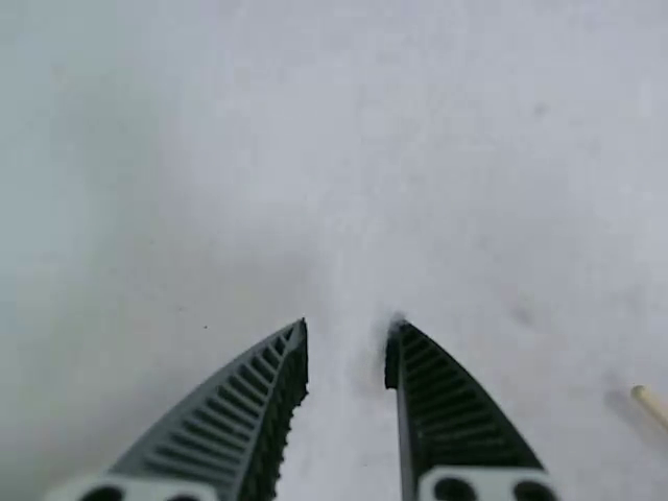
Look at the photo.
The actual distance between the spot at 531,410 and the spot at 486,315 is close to 3.6cm.
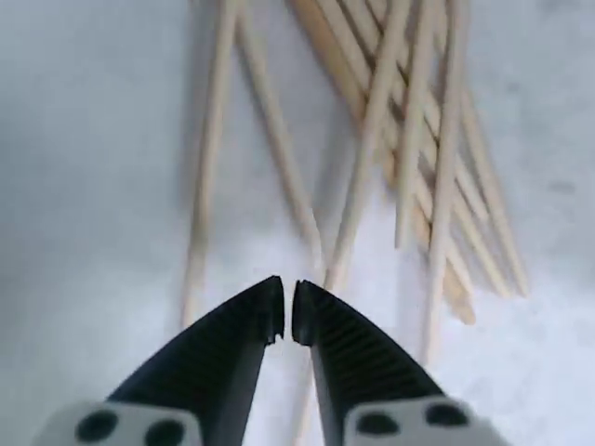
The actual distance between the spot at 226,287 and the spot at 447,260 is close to 8.5cm.
